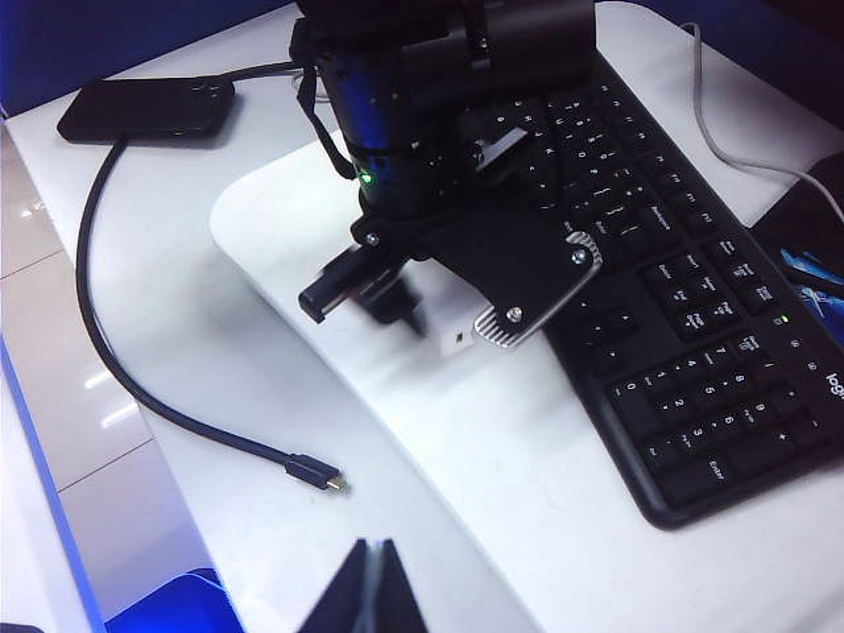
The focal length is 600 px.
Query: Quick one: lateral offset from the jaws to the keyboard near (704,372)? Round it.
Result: Roughly 17 centimetres right.
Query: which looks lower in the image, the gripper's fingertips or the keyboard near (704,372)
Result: In the image, the gripper's fingertips appear lower than the keyboard near (704,372).
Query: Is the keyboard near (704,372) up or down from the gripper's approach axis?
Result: Shift down.
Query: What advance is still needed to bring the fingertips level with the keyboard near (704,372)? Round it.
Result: 23 centimetres in the pointing direction.
